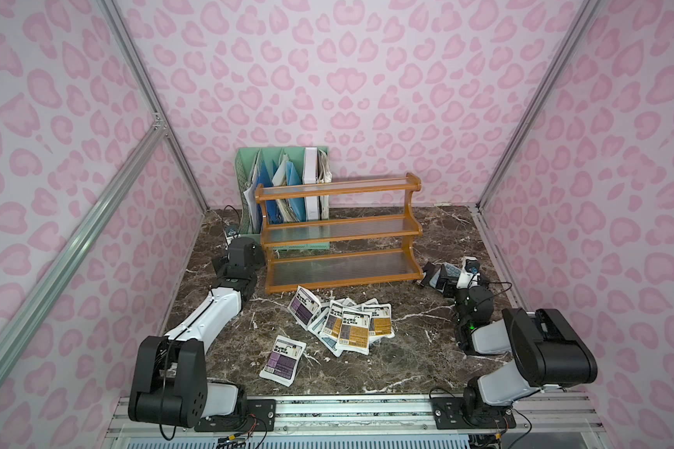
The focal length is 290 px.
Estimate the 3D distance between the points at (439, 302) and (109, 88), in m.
1.13
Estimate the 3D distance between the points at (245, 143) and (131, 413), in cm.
85.7
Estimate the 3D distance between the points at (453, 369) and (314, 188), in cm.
68.3
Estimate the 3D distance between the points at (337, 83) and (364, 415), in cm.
95.5
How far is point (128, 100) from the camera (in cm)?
82.5
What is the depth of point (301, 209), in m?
1.04
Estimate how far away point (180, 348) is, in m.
0.44
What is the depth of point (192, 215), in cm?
121.0
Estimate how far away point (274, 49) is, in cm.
83.2
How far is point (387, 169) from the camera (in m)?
1.15
